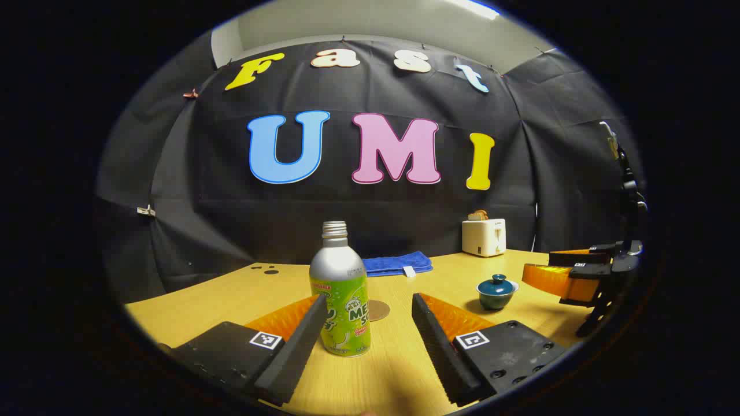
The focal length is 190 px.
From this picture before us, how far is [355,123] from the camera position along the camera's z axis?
0.59 metres

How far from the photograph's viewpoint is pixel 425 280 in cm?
44.7

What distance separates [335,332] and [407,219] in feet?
1.84

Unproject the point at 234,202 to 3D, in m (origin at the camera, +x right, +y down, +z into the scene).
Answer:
(-0.510, -0.038, 0.542)

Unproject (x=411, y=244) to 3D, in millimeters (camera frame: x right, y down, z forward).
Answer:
(141, 143, 691)

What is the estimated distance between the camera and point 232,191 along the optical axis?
0.54m

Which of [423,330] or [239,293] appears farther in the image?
[239,293]

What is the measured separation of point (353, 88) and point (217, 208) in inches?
29.59

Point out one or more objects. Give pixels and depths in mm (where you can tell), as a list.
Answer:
- round brown coaster (378, 309): 294 mm
- green label (340, 291)
- teacup (497, 290): 225 mm

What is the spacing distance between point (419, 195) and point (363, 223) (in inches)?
9.26

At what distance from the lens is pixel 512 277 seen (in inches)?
14.17

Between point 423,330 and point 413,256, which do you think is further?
point 413,256

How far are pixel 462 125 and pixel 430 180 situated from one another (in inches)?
14.26

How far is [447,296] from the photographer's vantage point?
0.33m

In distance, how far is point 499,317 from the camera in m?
0.20

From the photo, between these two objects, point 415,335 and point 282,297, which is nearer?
point 415,335

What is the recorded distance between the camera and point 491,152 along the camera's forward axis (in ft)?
2.41

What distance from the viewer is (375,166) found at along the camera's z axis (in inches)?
24.12
